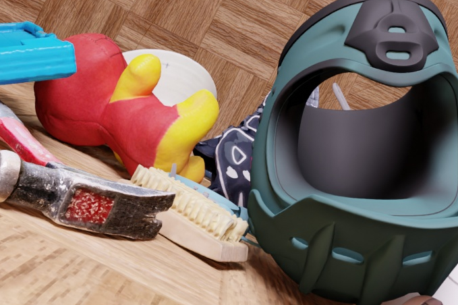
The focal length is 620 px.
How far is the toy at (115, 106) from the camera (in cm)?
64.6
